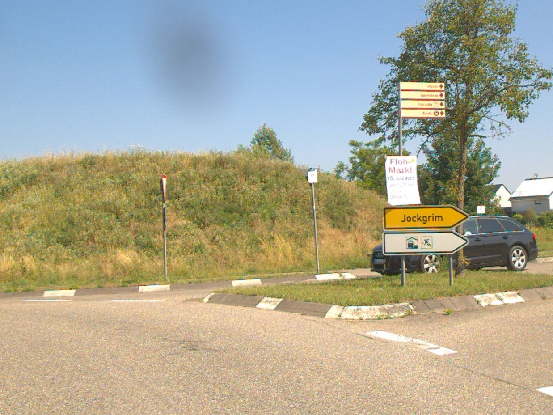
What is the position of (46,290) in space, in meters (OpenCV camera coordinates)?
(-5.90, 2.03, 18.99)

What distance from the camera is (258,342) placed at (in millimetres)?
8389

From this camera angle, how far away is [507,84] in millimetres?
12887

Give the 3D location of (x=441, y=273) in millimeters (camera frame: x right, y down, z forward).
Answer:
(3374, 1296, 14602)

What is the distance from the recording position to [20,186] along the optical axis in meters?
31.6

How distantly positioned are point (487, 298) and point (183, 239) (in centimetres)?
1652

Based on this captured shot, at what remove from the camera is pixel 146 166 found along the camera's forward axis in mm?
30842

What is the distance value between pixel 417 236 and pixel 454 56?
339 cm

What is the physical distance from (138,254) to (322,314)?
15.7m

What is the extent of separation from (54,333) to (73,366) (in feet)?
8.34

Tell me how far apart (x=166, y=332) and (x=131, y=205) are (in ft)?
64.6

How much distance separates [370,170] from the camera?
173 feet

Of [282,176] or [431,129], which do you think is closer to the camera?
[431,129]

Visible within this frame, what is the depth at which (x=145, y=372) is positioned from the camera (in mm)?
6716

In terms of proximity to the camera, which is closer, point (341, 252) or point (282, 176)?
point (341, 252)

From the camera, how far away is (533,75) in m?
13.1

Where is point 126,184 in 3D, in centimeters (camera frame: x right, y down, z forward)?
(-604, -86, 2959)

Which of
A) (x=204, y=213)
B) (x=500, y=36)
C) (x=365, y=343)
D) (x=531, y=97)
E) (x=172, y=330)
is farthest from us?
(x=204, y=213)

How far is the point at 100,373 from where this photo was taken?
22.2 feet

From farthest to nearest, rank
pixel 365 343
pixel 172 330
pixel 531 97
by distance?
pixel 531 97, pixel 172 330, pixel 365 343

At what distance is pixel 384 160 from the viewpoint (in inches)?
2024

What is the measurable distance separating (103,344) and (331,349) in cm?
261

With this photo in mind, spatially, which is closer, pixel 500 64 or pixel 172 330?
pixel 172 330
